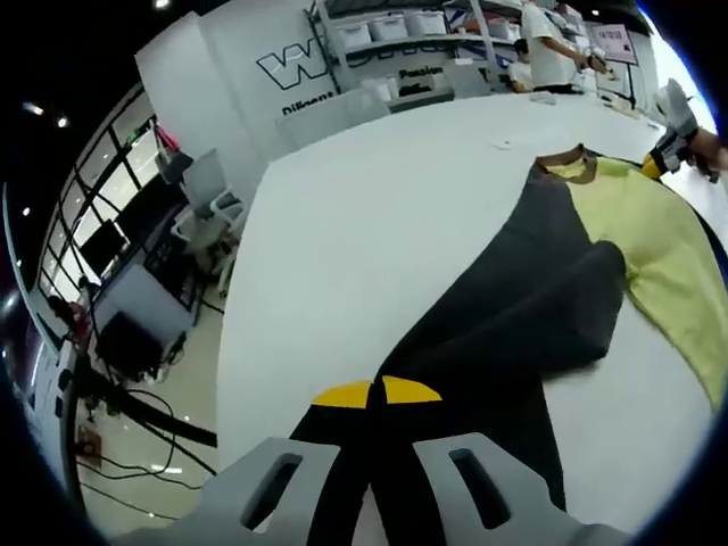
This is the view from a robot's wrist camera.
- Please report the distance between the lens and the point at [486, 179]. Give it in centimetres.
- It's 26.3 centimetres away.
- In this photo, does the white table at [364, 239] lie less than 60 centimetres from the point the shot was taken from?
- Yes
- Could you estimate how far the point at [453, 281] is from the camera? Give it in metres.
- Around 0.175 metres.
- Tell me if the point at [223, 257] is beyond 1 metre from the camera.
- Yes
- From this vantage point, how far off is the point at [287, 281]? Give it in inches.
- It's 9.4 inches away.
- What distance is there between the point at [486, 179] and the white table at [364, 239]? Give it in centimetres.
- They're about 17.5 centimetres apart.
